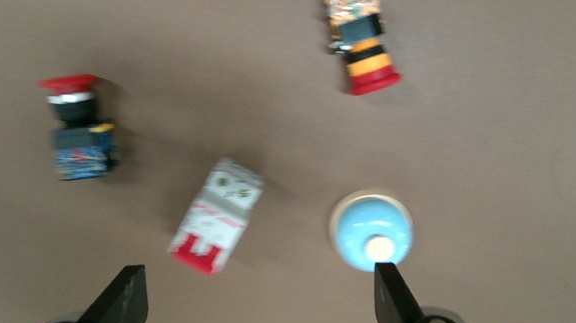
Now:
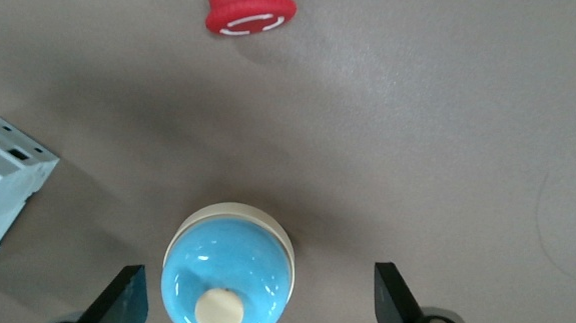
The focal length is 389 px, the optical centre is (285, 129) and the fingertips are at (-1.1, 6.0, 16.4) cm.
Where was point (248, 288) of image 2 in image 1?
[392, 234]
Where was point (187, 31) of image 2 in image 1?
[335, 94]
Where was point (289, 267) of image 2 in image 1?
[407, 222]
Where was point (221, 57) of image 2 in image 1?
[357, 107]
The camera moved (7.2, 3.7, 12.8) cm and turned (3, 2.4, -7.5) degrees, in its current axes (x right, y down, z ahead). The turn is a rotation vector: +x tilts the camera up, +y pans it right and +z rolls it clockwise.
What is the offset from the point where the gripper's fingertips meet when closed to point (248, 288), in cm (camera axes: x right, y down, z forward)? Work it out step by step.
Same point in image 1: (392, 234)
Lens distortion: small
Without the rotation = (392, 234) rotated by (-3, -2.4, 7.5) degrees = (360, 267)
Parallax in x = 360 - 248 = 112 px
Pixels from centre = 360 - 285 = 75 px
Depth = (focal length * move right - pixels from centre * move ahead) / parallax = (389 * 7.2 - 75 * 12.8) / 112 = (2800.8 - 960) / 112 = 1840.8 / 112 = 16.4 cm
Right of the camera = (x - centre x) * depth / focal length = (248 - 285) * 16.4 / 389 = -1.6 cm
Down from the camera = (y - centre y) * depth / focal length = (288 - 129) * 16.4 / 389 = 6.7 cm
From the fingertips = (right, down, depth) - fingertips = (-1.6, 6.7, 16.4) - (-1.1, 6.0, 16.4) = (-0.5, 0.7, 0.0) cm
Would closing now pinch that exact spot? yes
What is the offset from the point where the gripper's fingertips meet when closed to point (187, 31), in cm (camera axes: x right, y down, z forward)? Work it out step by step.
Same point in image 1: (335, 94)
Lens distortion: small
Without the rotation = (335, 94) rotated by (-3, -2.4, 7.5) degrees = (321, 120)
Parallax in x = 321 - 187 = 134 px
Pixels from centre = 321 - 285 = 36 px
Depth = (focal length * move right - pixels from centre * move ahead) / parallax = (389 * 7.2 - 36 * 12.8) / 134 = (2800.8 - 460.8) / 134 = 2340 / 134 = 17.5 cm
Right of the camera = (x - centre x) * depth / focal length = (187 - 285) * 17.5 / 389 = -4.4 cm
Down from the camera = (y - centre y) * depth / focal length = (31 - 129) * 17.5 / 389 = -4.4 cm
From the fingertips = (right, down, depth) - fingertips = (-4.4, -4.4, 17.5) - (-1.1, 6.0, 16.4) = (-3.3, -10.4, 1.1) cm
Would closing now pinch that exact spot? no
